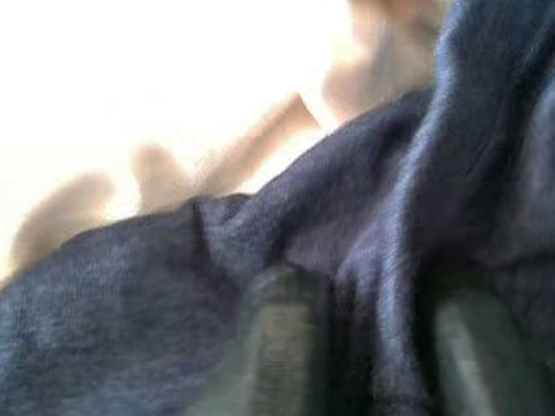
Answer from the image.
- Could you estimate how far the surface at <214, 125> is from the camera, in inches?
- 4.9 inches
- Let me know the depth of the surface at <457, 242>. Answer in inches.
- 3.4 inches
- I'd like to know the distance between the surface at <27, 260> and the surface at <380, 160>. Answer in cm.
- 7.3 centimetres
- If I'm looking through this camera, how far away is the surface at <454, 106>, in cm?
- 8.4 centimetres
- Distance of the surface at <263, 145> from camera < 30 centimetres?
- yes
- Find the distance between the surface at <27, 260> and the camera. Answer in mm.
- 118 millimetres
